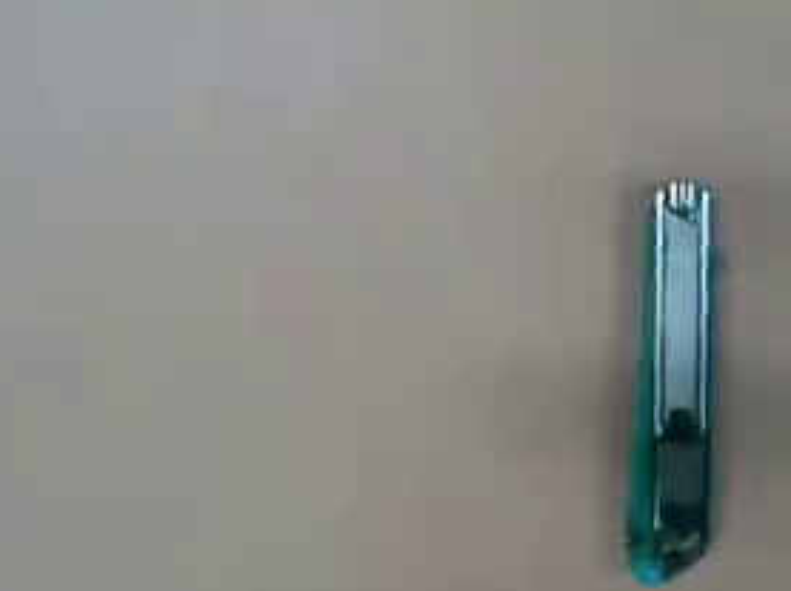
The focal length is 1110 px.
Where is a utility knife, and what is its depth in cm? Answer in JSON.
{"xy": [681, 386], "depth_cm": 45.7}
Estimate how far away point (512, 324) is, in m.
0.471
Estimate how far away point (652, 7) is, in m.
0.450
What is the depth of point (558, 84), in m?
0.455
